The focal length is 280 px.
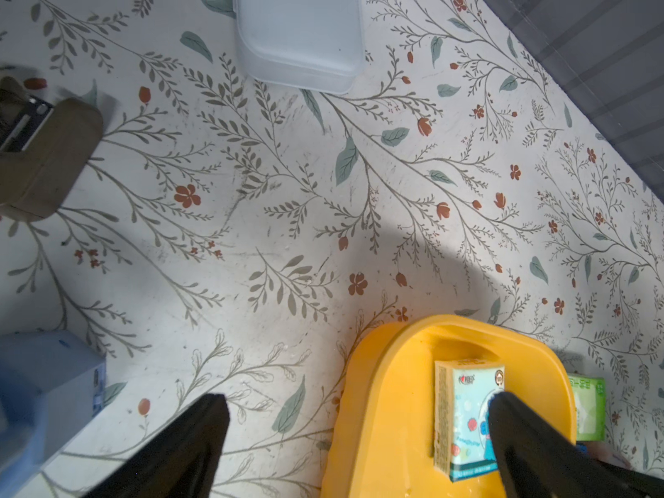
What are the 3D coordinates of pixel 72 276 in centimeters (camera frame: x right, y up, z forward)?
(-13.8, -1.4, 16.1)

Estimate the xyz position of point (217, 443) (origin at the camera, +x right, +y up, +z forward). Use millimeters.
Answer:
(-37, -60, 95)

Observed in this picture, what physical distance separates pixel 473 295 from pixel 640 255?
0.293 metres

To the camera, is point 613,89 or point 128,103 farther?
point 613,89

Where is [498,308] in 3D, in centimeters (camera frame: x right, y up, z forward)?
(15.5, -5.2, 24.9)

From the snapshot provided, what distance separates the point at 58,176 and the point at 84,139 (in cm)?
2.2

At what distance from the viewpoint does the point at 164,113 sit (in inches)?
7.19

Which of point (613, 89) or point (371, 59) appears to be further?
point (613, 89)

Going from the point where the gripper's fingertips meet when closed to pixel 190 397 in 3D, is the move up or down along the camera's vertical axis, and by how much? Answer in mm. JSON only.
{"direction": "down", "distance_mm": 31}

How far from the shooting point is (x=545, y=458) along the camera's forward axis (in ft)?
0.208

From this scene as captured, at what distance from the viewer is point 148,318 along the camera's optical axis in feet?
0.553

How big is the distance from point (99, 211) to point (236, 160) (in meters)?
0.080

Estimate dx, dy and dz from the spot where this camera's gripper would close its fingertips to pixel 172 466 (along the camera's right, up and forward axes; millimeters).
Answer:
(-47, -1, -22)

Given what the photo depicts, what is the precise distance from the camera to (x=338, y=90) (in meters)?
0.214

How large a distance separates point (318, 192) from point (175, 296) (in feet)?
0.364

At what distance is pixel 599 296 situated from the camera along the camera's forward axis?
297 mm

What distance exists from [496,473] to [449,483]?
0.143 feet

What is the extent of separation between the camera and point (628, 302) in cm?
31.4

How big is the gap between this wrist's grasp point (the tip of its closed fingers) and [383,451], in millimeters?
136

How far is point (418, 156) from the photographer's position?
0.787 feet

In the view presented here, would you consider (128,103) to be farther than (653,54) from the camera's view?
No

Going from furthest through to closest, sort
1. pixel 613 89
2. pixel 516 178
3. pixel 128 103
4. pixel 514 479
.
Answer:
pixel 613 89, pixel 516 178, pixel 128 103, pixel 514 479

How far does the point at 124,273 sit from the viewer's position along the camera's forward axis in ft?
0.550

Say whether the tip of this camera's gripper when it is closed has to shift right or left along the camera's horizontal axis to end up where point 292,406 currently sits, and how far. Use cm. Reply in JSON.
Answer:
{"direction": "left", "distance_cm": 3.3}

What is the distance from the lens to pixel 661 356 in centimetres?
32.3

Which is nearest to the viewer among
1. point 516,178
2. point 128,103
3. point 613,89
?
point 128,103

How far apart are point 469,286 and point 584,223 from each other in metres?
0.193
